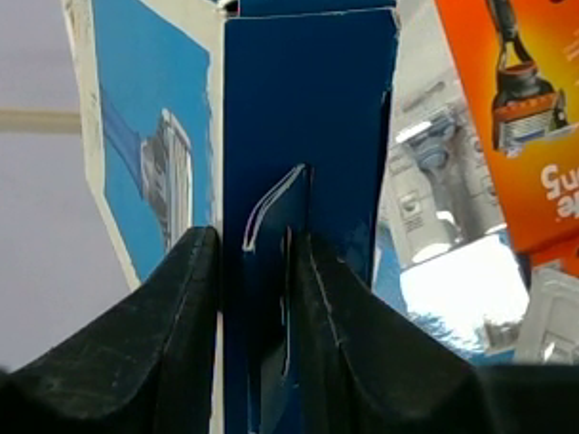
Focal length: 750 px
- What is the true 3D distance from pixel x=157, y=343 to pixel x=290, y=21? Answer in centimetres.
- 6.2 cm
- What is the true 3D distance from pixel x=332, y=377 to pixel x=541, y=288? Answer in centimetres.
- 35.1 cm
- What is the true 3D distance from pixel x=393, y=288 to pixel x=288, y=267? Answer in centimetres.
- 38.7 cm
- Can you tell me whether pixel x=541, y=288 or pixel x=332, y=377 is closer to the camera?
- pixel x=332, y=377
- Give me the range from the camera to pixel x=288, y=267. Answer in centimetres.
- 13.6 cm
